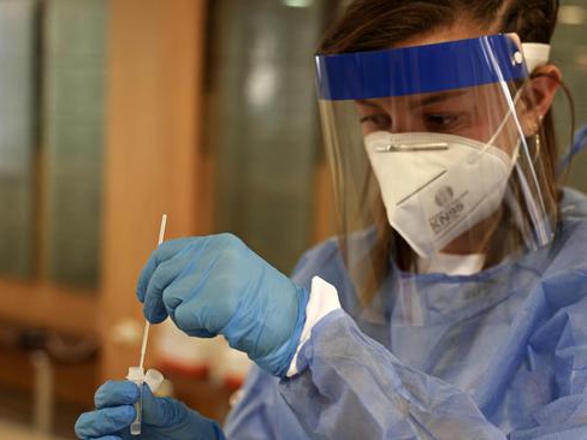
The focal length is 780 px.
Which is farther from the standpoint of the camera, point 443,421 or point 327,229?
point 327,229

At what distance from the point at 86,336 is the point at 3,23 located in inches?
63.2

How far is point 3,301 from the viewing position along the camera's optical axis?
414cm

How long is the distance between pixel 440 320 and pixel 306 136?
195 cm

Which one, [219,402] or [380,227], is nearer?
[380,227]

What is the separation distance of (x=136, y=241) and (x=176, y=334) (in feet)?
1.71

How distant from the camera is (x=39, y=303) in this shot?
3.97 metres

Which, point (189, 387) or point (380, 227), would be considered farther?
point (189, 387)

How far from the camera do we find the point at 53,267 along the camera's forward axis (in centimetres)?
381

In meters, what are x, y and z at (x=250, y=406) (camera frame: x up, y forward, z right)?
(-0.29, 1.23, -0.07)

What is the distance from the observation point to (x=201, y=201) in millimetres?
3219

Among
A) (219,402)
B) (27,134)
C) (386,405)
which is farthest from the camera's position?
(27,134)

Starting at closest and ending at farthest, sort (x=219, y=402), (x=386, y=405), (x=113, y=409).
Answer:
(x=386, y=405)
(x=113, y=409)
(x=219, y=402)

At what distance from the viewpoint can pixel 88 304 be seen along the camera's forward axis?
376cm

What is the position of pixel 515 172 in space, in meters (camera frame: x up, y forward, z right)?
(0.06, 1.01, 0.29)

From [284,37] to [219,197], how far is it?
70 cm

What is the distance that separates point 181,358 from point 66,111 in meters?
1.33

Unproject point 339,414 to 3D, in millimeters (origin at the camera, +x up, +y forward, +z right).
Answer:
(-193, 777, 46)

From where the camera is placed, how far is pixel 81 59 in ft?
11.7

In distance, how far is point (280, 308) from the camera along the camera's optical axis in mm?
810

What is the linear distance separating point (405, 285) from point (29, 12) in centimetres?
323

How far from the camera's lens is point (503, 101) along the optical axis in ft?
3.19

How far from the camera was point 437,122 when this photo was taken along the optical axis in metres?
0.99
